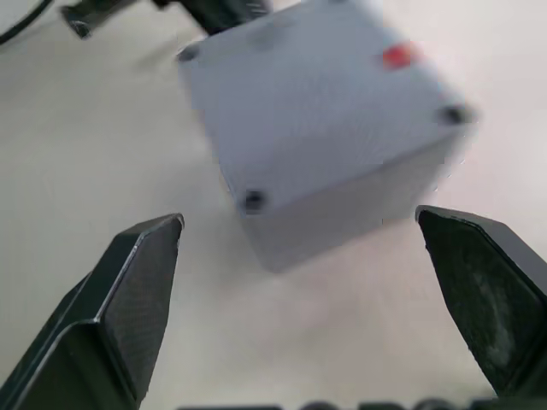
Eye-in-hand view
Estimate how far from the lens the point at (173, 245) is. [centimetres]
9.8 centimeters
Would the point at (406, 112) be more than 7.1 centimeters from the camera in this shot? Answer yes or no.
yes
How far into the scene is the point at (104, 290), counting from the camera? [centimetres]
6.0 centimeters
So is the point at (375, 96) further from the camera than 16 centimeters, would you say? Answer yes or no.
no
